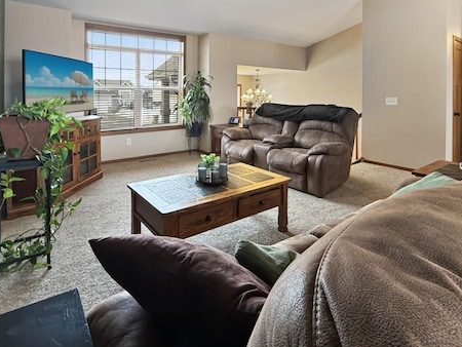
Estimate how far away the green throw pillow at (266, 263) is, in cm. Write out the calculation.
Opposite edges: (239, 241), (282, 272)
True size ≈ 16.8 cm
Size in the image = sqrt((282 - 239)^2 + (272 - 241)^2) = 53 px
Focal length ≈ 300 px
Distance from the camera = focal length * true size / size in the image = 300 * 16.8 / 53 = 95.1 cm
